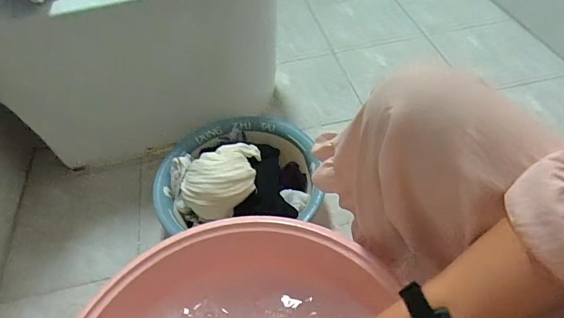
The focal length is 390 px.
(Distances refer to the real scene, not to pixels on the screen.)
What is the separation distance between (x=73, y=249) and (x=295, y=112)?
667 mm

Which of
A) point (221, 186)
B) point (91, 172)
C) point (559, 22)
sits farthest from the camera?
point (559, 22)

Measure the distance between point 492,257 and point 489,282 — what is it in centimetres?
2.2

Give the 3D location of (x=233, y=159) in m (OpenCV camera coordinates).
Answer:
(-0.089, 0.001, 0.722)

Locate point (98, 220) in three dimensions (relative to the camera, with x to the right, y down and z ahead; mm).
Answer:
(-438, 147, 929)

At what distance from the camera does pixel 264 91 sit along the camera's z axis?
1.14 m

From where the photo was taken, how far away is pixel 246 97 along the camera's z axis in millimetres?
1153

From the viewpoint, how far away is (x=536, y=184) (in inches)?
12.59

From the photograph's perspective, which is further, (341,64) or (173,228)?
(341,64)

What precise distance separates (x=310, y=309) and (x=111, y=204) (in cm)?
60.8

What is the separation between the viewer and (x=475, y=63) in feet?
4.05

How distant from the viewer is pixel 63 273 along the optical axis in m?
0.84

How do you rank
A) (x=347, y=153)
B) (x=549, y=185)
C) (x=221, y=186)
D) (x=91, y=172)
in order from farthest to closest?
(x=91, y=172), (x=221, y=186), (x=347, y=153), (x=549, y=185)

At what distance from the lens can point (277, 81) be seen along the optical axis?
3.947 ft

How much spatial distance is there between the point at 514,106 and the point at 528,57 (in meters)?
0.15

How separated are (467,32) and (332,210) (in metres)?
0.87

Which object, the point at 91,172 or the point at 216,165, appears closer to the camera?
the point at 216,165

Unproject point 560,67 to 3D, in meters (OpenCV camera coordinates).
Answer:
(0.818, -0.270, 1.155)

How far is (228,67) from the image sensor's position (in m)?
1.04

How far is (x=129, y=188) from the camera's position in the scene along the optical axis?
0.98 meters

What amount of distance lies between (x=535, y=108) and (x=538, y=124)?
0.06 metres

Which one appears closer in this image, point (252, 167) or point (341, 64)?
point (252, 167)

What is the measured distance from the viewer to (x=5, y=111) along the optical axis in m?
0.84
